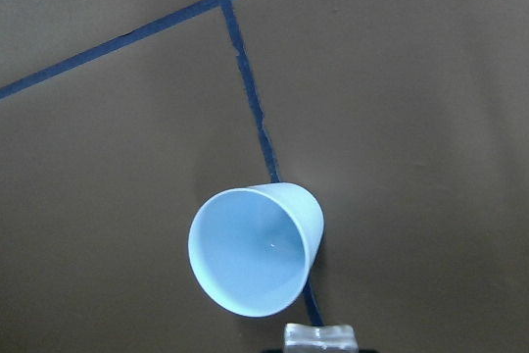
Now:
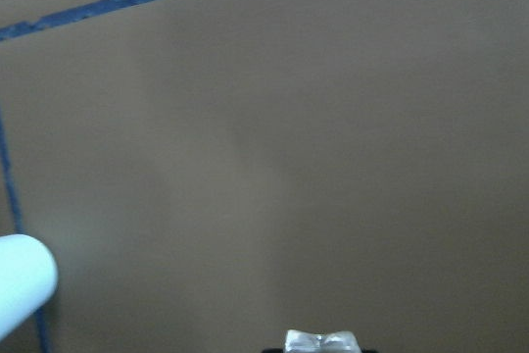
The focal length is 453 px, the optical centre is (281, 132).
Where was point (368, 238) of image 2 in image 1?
out of view
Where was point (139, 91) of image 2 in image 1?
[407, 18]
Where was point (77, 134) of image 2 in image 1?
[338, 74]
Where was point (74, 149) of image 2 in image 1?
[335, 89]
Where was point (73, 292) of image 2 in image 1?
[342, 239]
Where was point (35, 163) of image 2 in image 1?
[291, 110]
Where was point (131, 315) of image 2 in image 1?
[412, 256]
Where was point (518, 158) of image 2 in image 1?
out of view
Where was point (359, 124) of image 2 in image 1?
out of view
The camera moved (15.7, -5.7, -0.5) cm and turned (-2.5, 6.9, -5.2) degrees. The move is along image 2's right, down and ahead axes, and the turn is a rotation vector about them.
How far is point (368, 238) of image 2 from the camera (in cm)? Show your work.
Match in image 1: out of view, so can't triangulate
Depth by eye ≈ 29.4 cm
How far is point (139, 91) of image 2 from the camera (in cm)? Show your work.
Match in image 1: (407, 18)
Lens distortion: small
Without the rotation = (407, 18) rotated by (2.5, -6.9, 5.2) degrees = (361, 9)
Parallax in x = 361 - 139 = 222 px
Pixels from centre = 361 - 281 = 80 px
Depth = (focal length * move right - pixels from centre * move ahead) / parallax = (453 * 15.7 - 80 * (-0.5)) / 222 = (7112.1 - (-40)) / 222 = 7152.1 / 222 = 32.2 cm
